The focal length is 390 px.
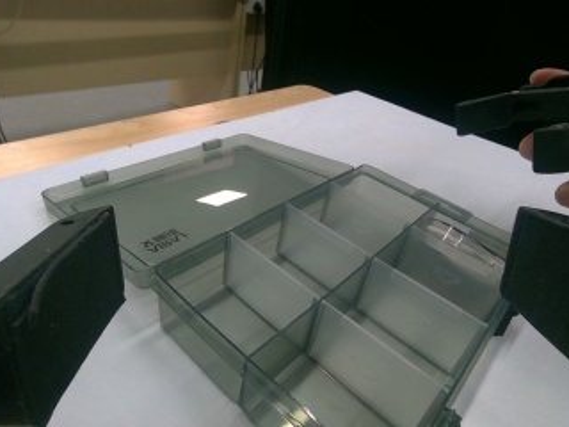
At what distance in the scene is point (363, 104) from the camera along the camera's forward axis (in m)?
0.573

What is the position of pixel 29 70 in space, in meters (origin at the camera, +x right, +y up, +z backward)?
(-0.853, 0.479, -1.249)

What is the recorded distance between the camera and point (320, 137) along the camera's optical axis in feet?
1.469

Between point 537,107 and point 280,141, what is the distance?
23.7 cm

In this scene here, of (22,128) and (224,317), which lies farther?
(22,128)

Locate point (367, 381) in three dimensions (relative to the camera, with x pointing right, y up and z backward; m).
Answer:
(0.038, -0.077, -0.178)

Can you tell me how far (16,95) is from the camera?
1.257 metres

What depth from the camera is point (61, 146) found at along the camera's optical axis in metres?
0.383

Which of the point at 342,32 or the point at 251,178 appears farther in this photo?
the point at 342,32

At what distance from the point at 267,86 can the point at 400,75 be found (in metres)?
0.621

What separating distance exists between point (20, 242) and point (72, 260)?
211 mm

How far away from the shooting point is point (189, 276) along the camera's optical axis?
0.202 meters

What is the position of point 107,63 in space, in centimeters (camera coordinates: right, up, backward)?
(-66.6, 56.6, -142.2)

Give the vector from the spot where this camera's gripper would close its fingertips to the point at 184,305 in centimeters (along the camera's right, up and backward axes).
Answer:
(-5.0, -3.8, -5.6)

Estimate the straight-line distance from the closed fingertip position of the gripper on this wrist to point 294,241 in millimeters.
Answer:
136

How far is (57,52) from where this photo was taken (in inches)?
50.57

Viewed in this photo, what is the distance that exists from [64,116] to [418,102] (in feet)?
5.304

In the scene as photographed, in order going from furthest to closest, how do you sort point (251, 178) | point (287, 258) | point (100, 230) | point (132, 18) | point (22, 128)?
point (22, 128) > point (132, 18) > point (251, 178) > point (287, 258) > point (100, 230)

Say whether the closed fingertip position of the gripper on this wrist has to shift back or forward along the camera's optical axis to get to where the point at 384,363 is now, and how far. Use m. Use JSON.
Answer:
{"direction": "forward", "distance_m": 0.054}

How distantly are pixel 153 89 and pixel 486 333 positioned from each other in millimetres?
2164

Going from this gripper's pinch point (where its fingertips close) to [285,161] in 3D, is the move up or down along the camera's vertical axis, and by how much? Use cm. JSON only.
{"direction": "up", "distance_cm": 5.3}

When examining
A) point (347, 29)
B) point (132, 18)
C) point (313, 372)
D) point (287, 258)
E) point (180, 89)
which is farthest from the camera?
point (180, 89)

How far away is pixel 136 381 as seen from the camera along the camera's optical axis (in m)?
0.176

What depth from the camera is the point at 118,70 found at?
1.462 meters

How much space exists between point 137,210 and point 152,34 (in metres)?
1.456

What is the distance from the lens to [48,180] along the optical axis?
29.7cm

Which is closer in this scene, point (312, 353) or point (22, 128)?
point (312, 353)
